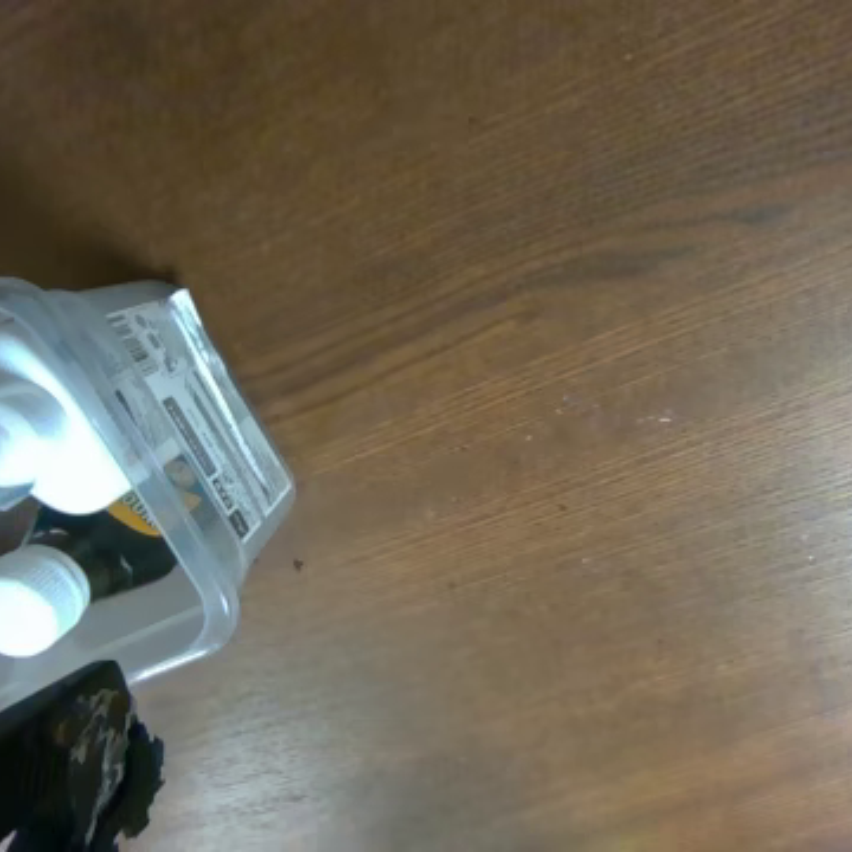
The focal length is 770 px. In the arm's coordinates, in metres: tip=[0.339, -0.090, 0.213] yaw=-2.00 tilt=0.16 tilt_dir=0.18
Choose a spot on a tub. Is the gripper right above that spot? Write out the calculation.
Tub: at (199, 450)
Going straight down, the gripper lands at: (554, 348)
Error right in the picture ≈ -0.121 m
Error up in the picture ≈ -0.026 m
Picture right, in the arm's axes = (cos(yaw), sin(yaw)) = (cos(-2.00), sin(-2.00)) = (-0.416, -0.909)
Picture up, in the arm's axes = (-sin(yaw), cos(yaw)) = (0.909, -0.416)
Move = error right × picture right + error up × picture up = -0.121 × (-0.416, -0.909) + (-0.026) × (0.909, -0.416) = (0.027, 0.121) m
Goal = tip + move = (0.339, -0.090) + (0.027, 0.121) = (0.366, 0.031) m
Length of the move = √(0.027² + 0.121²) = 0.124 m
Lined up (within 0.02 m)? 0.124 ≥ 0.02, so no
